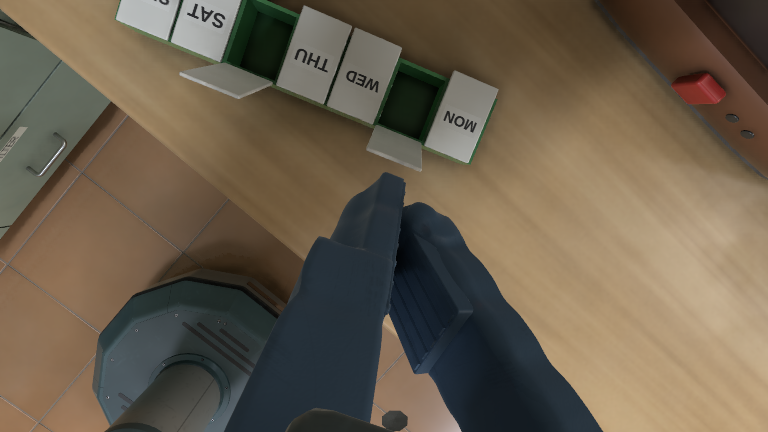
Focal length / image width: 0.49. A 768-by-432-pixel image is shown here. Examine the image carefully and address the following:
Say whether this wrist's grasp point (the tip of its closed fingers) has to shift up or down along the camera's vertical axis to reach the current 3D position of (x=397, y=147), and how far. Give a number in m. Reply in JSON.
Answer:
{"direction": "up", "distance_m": 0.034}

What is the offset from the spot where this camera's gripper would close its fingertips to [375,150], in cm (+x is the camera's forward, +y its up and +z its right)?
(3.0, 3.0, -0.7)

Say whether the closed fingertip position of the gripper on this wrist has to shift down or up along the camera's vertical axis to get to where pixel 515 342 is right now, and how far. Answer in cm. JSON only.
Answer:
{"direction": "down", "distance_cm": 3.1}

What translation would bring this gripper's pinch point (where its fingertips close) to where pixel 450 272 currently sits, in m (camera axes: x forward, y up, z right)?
(-0.043, -0.016, 0.015)

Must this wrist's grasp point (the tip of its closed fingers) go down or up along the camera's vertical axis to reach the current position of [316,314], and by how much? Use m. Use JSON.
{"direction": "down", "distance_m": 0.019}

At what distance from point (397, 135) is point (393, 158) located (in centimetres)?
3.9

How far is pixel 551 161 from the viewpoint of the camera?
25.2cm

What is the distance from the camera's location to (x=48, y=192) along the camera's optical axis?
1067 millimetres

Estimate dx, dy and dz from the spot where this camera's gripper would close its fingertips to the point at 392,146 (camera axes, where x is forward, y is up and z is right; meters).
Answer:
(0.044, 0.035, 0.001)

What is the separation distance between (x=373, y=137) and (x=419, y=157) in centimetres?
2.5

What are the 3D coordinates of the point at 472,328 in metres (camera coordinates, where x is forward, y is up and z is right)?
(0.098, -0.029, 0.022)

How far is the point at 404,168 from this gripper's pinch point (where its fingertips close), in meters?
0.102

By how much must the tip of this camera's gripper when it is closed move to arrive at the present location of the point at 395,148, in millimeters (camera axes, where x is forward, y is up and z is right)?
(43, 33, 2)

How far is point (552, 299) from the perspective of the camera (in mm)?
265

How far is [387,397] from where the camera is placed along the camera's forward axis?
119.8 centimetres

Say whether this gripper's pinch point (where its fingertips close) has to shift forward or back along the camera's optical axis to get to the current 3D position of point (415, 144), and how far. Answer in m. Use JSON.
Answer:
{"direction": "forward", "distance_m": 0.064}

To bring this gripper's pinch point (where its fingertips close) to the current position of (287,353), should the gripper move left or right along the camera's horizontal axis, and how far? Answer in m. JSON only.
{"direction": "left", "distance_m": 0.019}

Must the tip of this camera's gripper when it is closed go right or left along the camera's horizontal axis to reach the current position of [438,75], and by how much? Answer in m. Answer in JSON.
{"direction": "right", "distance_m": 0.028}

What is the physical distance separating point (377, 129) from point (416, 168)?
0.042m

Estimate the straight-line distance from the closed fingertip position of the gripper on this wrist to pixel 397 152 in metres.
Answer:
0.050
